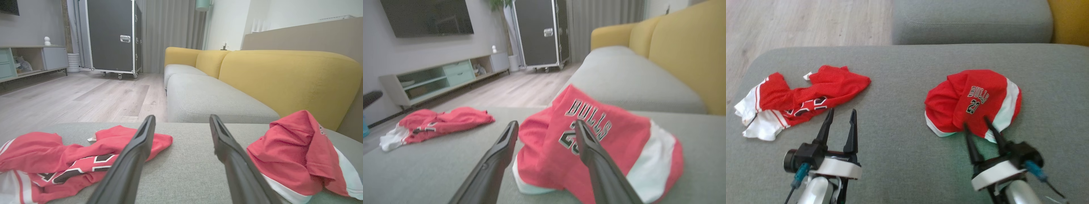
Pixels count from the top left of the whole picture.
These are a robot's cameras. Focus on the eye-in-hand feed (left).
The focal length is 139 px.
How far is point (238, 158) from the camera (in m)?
0.069
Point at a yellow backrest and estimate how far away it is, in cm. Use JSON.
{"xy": [283, 76], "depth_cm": 78.0}
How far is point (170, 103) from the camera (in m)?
0.973
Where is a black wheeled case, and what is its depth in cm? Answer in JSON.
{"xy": [113, 34], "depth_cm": 215.3}
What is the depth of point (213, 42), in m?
2.723
